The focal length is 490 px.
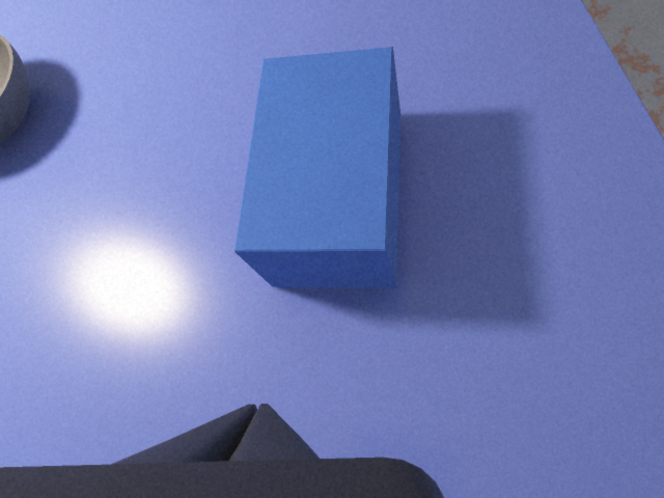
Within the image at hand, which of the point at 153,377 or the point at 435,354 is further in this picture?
the point at 153,377

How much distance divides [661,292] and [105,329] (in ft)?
1.108

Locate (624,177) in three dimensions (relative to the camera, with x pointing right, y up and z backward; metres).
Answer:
(0.175, 0.043, -0.292)

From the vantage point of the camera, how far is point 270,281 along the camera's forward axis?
301 millimetres

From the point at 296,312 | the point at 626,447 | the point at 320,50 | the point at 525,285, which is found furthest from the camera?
the point at 320,50

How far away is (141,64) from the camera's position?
409 mm

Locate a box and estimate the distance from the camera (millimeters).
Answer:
[324,172], 259 millimeters

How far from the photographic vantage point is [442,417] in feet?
0.868

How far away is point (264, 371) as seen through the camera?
294mm

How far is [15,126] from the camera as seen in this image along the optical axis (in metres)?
0.392

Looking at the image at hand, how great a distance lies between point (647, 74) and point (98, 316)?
112.8 centimetres

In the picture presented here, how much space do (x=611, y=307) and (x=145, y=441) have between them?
27.9 centimetres

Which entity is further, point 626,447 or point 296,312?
point 296,312

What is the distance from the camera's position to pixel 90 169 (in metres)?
0.379

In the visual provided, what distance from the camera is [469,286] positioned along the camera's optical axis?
28.7 centimetres

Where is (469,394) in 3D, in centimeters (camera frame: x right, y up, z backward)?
(7.5, -8.0, -26.6)

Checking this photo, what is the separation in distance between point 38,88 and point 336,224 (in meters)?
0.338

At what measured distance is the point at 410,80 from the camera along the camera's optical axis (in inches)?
13.74
